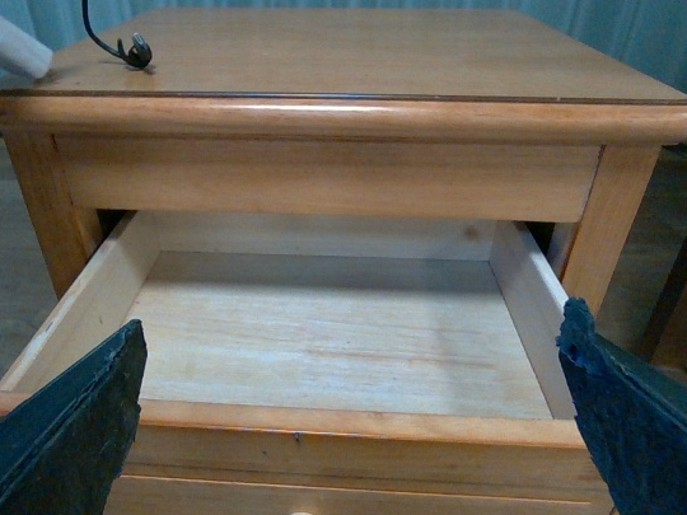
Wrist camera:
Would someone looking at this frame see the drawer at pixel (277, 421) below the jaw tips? Yes.
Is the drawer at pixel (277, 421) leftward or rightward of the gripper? Left.
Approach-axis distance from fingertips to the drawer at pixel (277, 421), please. Around 7.7 cm.
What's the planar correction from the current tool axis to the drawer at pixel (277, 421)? 1.9 cm to the left, then 12.5 cm down.
